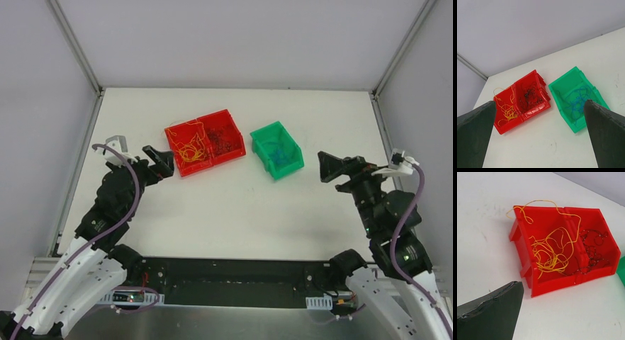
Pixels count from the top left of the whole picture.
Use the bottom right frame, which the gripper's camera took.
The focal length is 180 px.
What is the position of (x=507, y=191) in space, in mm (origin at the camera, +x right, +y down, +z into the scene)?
(-84, -167, 497)

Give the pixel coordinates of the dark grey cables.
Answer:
[592, 259]

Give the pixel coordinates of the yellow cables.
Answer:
(551,251)

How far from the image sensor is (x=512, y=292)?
13.0 centimetres

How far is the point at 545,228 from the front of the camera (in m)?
0.446

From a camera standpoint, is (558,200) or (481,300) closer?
(481,300)

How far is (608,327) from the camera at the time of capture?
40.9 centimetres

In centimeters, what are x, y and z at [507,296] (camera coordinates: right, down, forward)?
(-2.1, 2.7, 12.2)

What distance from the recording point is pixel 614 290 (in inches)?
18.36

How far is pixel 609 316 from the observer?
423 millimetres

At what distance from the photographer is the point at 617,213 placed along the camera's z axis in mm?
646

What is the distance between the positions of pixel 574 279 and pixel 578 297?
5.4 cm

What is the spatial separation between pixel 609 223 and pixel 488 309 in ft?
1.904

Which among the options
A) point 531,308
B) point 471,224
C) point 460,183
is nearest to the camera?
point 531,308

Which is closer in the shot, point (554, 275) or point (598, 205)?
point (554, 275)

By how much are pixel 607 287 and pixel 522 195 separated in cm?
33.8

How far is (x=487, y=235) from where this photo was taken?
0.417 m

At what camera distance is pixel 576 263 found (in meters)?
0.394

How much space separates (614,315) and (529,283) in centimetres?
23.4
